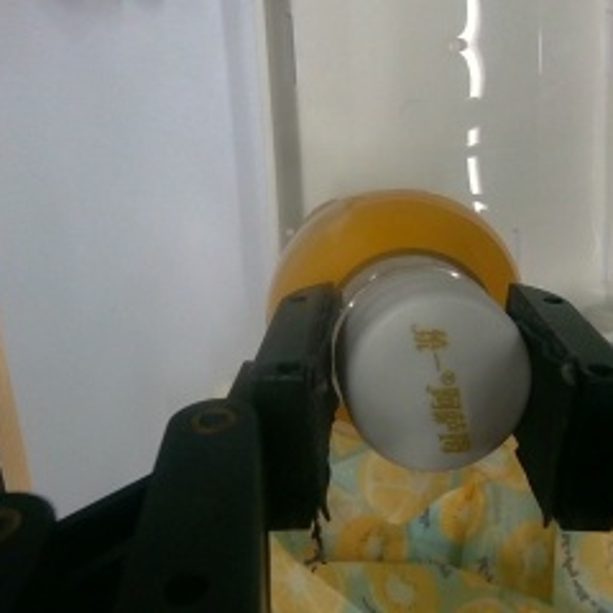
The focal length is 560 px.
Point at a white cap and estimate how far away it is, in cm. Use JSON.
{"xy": [430, 351], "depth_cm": 8.7}
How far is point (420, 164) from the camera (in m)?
0.30
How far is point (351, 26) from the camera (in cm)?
28.2
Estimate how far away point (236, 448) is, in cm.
6.6
